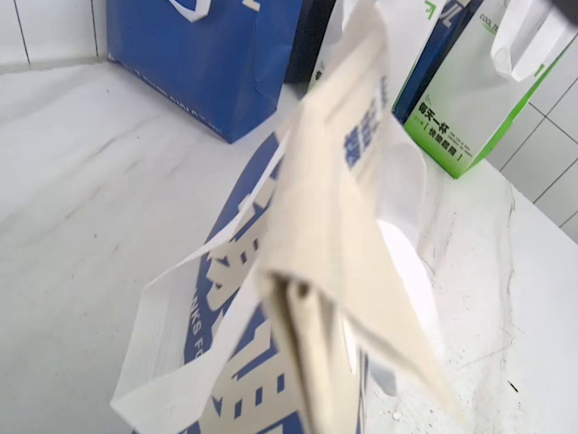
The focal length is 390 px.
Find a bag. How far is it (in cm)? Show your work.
Location: (504, 54)
Edges: (451, 49), (527, 100)
Apparent size = √((527 − 451)² + (100 − 49)²) = 92 px
Actual size ≈ 12.2 cm
Distance = focal length × actual size ÷ apparent size = 390 × 12.2 ÷ 92 = 51.7 cm
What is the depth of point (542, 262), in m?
0.561
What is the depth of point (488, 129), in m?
0.539
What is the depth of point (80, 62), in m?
0.469
